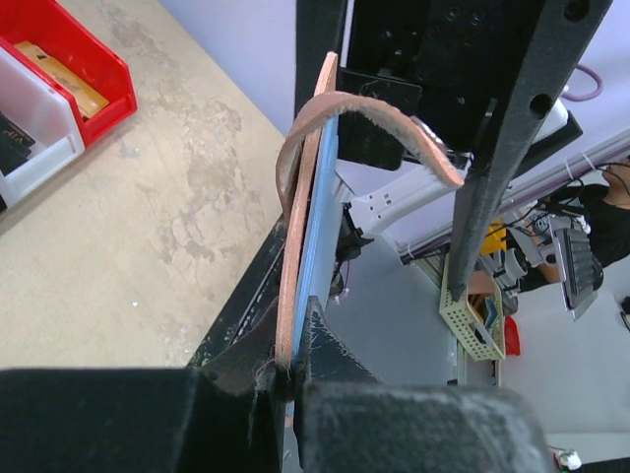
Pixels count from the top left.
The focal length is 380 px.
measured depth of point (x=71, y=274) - 42.6 cm
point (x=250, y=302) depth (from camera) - 59.4 cm
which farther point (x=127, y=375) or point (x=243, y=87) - point (x=243, y=87)
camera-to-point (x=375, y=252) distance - 91.5 cm
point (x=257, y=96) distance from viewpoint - 86.5 cm
